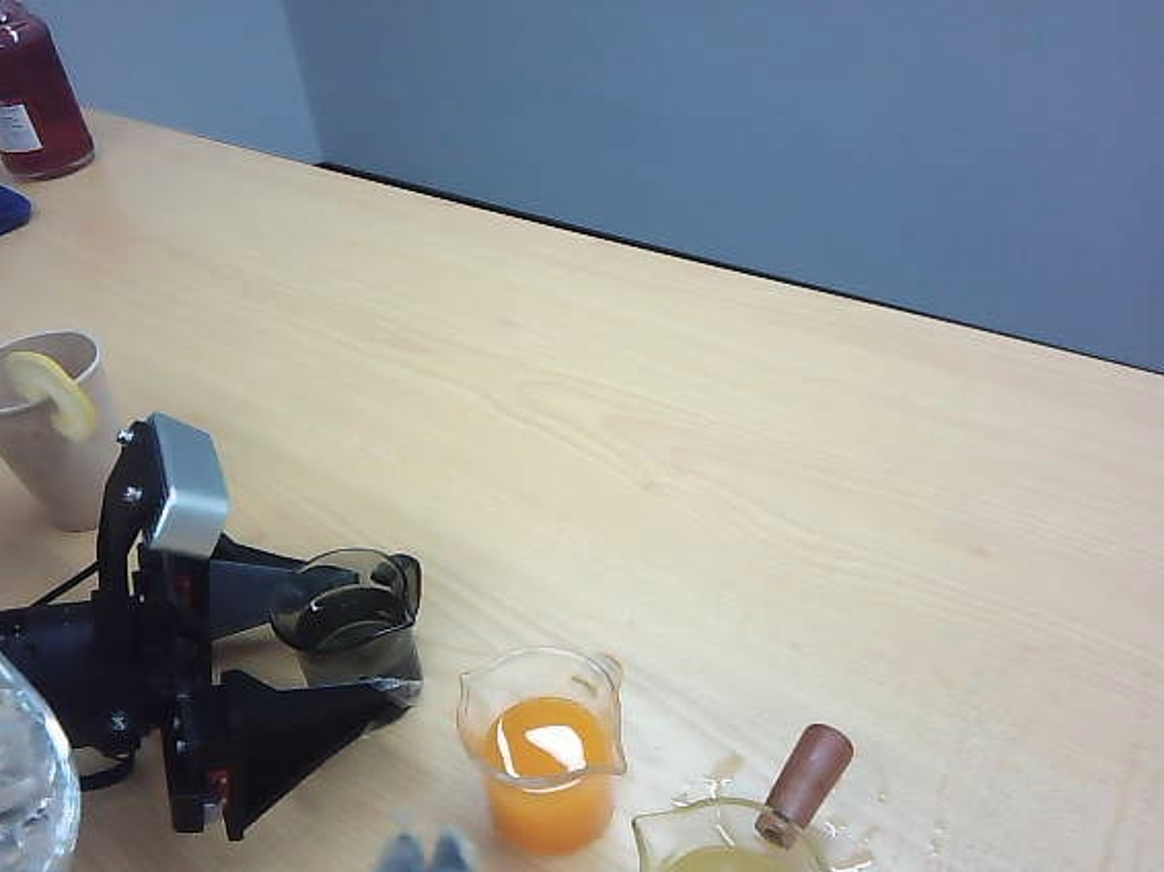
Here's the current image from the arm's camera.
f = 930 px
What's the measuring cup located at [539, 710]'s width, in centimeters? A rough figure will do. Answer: 6 cm
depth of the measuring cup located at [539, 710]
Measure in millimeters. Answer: 362 mm
